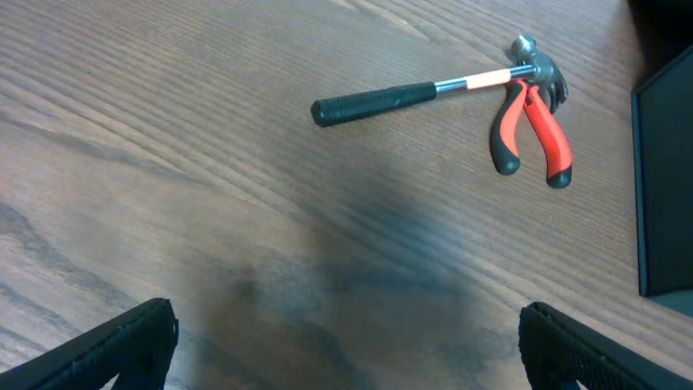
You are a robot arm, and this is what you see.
**Using depth, how far is the surface at 655,347 from the surface at 179,80? Reply in plain English.**
Just about 31.5 cm.

**How far off is the surface at 469,23 from whoever took this picture? Reply in plain English.**
29.1 cm.

**Given 50 cm, is the surface at 431,142 nearer the camera than that?**
Yes

**Estimate the depth separation of the surface at 334,51 relative to the surface at 179,80. Reply in plain English.**
Estimated 3.3 cm.

**Let me know the depth of the surface at 655,347. Reply in plain English.**
I'd estimate 19.1 cm.

**Camera distance of the surface at 504,107? Reply in plain English.**
The camera is 24.5 cm from the surface at 504,107.

**Along the viewing direction, how far away is the surface at 537,83? Reply in plain English.**
Close to 25.0 cm.

**I want to know how far the surface at 431,142 is from the surface at 504,107. Reply in plain English.**
That's roughly 6.4 cm.

